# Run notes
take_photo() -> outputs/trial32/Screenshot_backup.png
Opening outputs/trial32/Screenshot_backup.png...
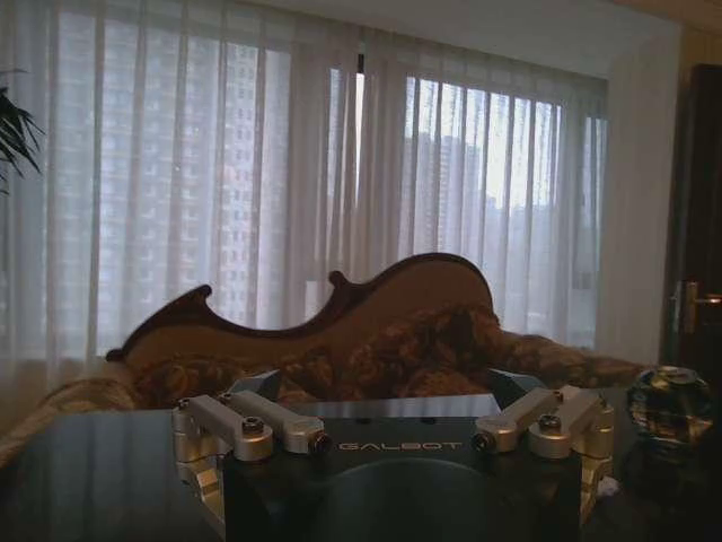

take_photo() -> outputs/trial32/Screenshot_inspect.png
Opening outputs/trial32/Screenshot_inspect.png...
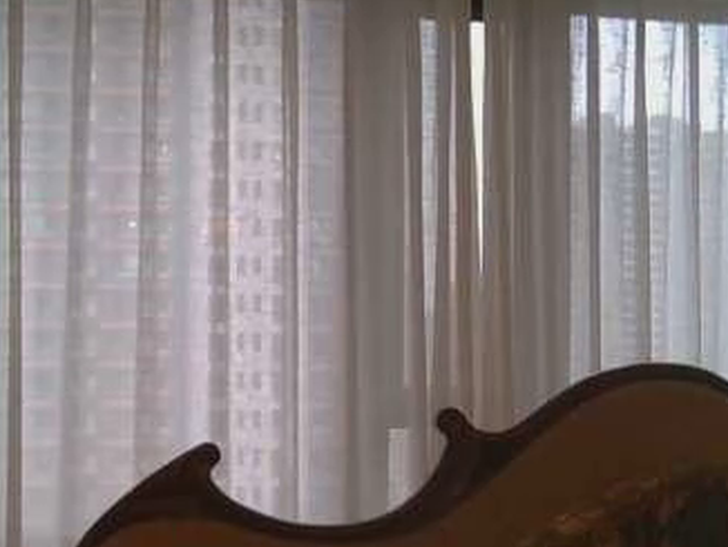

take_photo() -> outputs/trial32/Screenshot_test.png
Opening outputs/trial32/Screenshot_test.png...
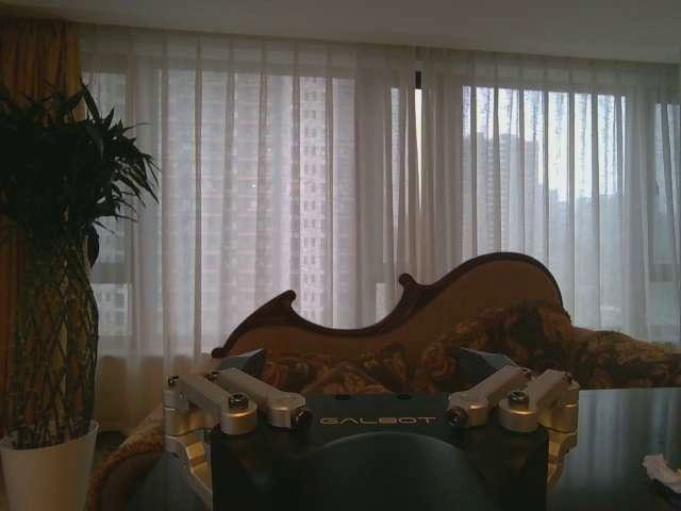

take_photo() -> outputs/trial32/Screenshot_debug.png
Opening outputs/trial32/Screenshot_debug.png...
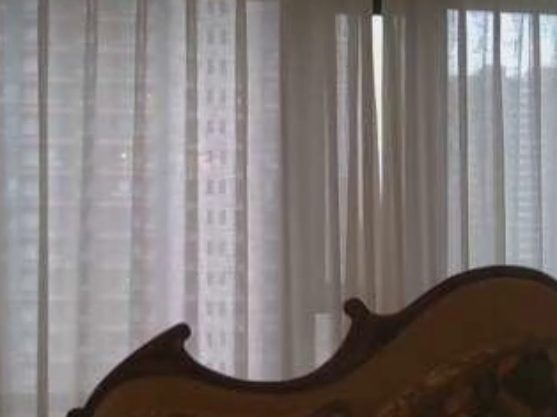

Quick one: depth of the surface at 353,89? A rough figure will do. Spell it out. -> ten feet
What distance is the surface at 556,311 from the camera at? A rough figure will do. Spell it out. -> eight feet
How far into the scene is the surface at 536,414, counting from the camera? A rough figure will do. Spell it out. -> six feet
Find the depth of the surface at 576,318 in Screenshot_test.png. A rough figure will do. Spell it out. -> nine feet
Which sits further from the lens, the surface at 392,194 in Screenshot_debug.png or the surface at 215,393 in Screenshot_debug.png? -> the surface at 392,194 in Screenshot_debug.png
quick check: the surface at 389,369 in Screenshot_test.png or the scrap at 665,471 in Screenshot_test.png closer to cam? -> the scrap at 665,471 in Screenshot_test.png
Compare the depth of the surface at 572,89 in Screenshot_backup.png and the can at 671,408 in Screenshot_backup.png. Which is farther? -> the surface at 572,89 in Screenshot_backup.png
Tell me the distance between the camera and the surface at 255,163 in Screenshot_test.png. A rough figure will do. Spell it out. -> eight feet
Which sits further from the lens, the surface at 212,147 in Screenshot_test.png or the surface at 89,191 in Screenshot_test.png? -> the surface at 212,147 in Screenshot_test.png
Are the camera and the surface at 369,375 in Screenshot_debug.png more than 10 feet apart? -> no
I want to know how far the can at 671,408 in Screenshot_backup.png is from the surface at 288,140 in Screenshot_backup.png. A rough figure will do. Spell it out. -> seven feet
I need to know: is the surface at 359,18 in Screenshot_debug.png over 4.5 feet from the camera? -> yes
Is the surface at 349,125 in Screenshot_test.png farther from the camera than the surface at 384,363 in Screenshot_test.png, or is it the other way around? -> the surface at 349,125 in Screenshot_test.png
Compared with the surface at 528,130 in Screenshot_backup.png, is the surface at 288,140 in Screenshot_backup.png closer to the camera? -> yes
